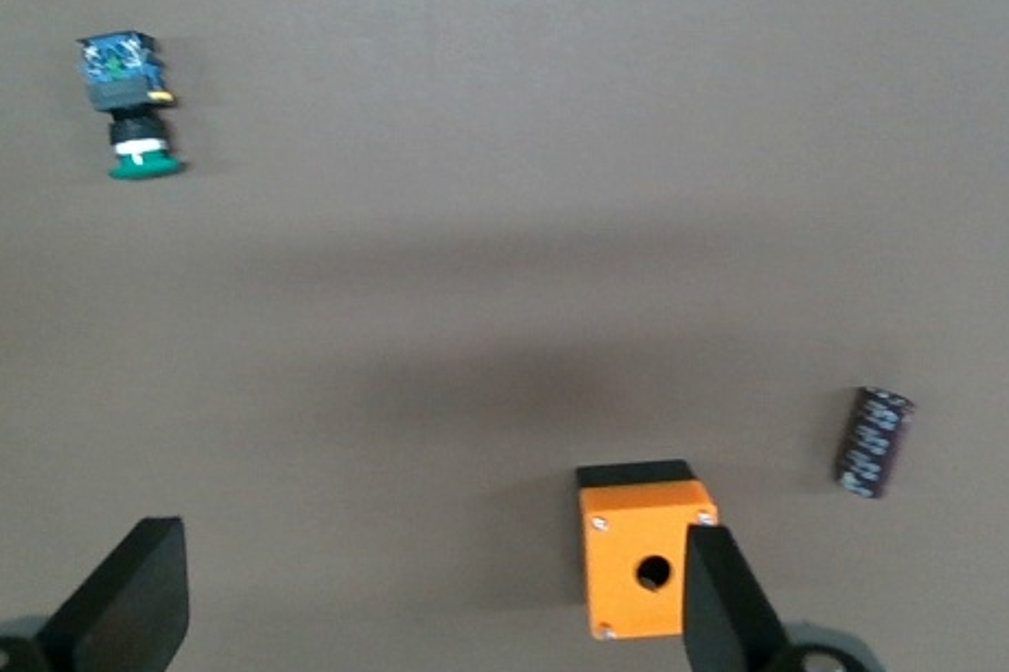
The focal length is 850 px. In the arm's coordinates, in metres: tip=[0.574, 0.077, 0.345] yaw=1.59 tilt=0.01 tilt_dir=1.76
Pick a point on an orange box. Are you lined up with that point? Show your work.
Orange box: pixel (641, 508)
Going straight down, the gripper lands at: (470, 269)
Error right in the picture ≈ 0.095 m
Error up in the picture ≈ -0.129 m
Picture right, in the arm's axes = (cos(yaw), sin(yaw)) = (cos(1.59), sin(1.59)) = (-0.019, 1.000)
Picture up, in the arm's axes = (-sin(yaw), cos(yaw)) = (-1.000, -0.019)
Move = error right · picture right + error up · picture up = 0.095 · (-0.019, 1.000) + (-0.129) · (-1.000, -0.019) = (0.127, 0.097) m
Goal = tip + move = (0.574, 0.077) + (0.127, 0.097) = (0.701, 0.174) m
Length of the move = √(0.127² + 0.097²) = 0.160 m
Lined up (within 0.02 m)? 0.160 ≥ 0.02, so no
